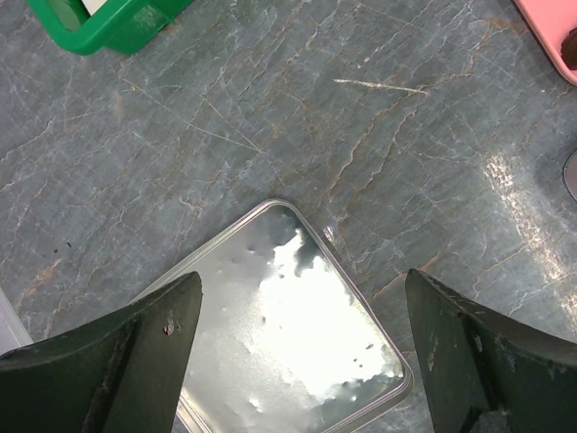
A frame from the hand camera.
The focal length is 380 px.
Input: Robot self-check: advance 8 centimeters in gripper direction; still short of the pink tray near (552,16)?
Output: Yes.
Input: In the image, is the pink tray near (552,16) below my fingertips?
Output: No.
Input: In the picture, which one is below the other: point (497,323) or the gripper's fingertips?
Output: Point (497,323).
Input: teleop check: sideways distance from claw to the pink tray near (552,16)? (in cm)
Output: 16.3 to the right
